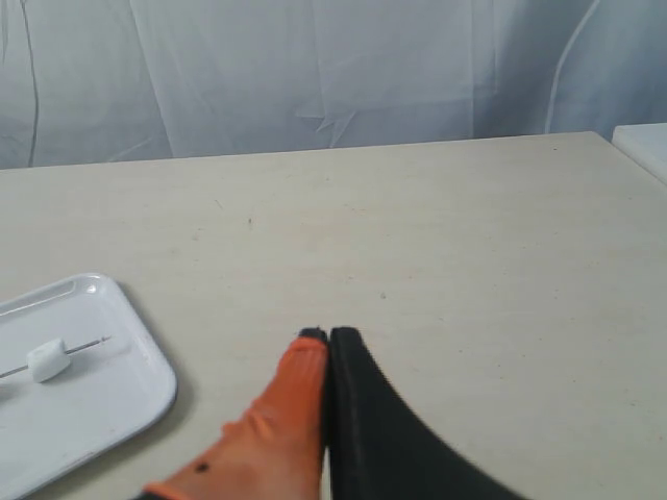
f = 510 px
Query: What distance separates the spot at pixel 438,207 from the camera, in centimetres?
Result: 53.5
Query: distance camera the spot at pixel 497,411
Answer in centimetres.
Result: 31.9
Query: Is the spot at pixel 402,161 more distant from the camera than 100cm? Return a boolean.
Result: False
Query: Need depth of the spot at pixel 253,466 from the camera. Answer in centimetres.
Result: 6.5
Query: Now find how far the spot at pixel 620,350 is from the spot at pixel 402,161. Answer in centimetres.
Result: 34.4
